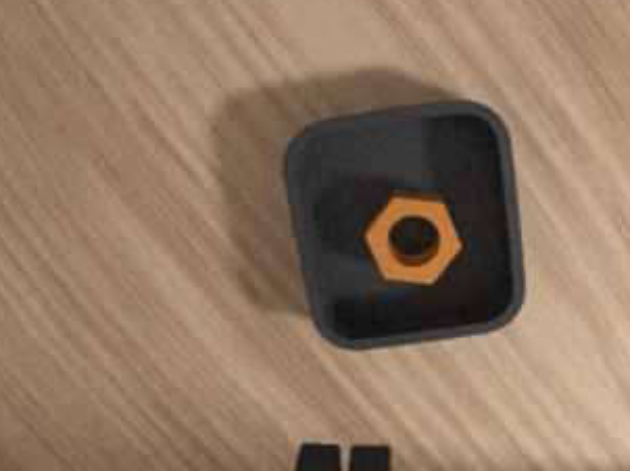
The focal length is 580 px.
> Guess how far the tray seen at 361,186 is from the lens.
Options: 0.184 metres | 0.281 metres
0.281 metres
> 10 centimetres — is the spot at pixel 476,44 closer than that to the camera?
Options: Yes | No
No
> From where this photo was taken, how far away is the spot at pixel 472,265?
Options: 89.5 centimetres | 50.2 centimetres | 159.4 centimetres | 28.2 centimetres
28.2 centimetres
